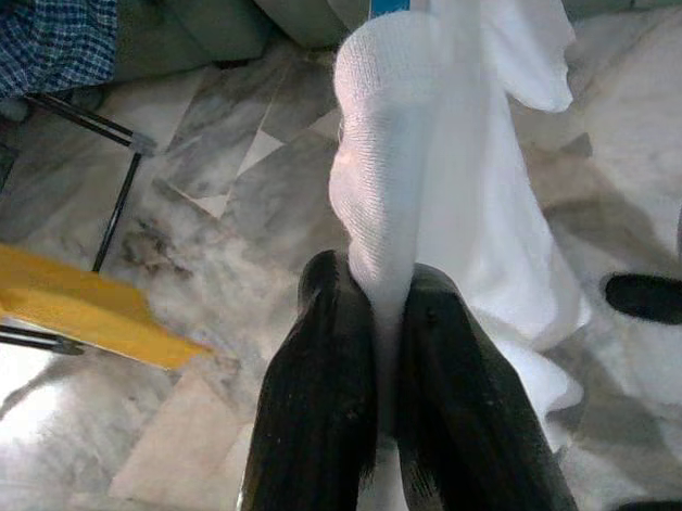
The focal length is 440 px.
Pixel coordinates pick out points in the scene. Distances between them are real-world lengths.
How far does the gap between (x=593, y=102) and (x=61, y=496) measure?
4.649 feet

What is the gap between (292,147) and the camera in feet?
3.449

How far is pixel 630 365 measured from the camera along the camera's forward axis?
64.5 cm

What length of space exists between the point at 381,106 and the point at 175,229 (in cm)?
114.5

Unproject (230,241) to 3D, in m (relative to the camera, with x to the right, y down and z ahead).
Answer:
(-0.260, -0.033, 1.040)

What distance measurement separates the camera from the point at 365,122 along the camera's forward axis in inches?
2.73

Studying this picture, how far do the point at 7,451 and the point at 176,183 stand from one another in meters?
0.816

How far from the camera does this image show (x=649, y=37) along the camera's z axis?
0.819 metres

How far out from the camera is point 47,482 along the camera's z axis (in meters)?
1.048

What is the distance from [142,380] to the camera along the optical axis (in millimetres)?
1023

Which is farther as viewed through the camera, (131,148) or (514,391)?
(131,148)

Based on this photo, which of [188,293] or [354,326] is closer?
[354,326]

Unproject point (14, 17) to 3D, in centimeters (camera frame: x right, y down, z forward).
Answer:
(-46.2, -33.7, 62.1)

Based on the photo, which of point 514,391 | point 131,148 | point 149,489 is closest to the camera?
point 514,391

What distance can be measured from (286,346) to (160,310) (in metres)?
1.097

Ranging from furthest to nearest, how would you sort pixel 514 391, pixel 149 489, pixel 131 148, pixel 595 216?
pixel 131 148 → pixel 149 489 → pixel 595 216 → pixel 514 391

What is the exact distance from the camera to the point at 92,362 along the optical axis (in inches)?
43.48

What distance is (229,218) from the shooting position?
1.064 meters

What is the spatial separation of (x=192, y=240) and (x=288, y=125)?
370 millimetres

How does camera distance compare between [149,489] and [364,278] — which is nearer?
[364,278]

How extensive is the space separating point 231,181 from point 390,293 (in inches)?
42.58

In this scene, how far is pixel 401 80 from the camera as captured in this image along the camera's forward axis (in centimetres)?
6.8

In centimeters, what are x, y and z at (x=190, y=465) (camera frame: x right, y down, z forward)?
(-31.1, 43.6, 90.7)
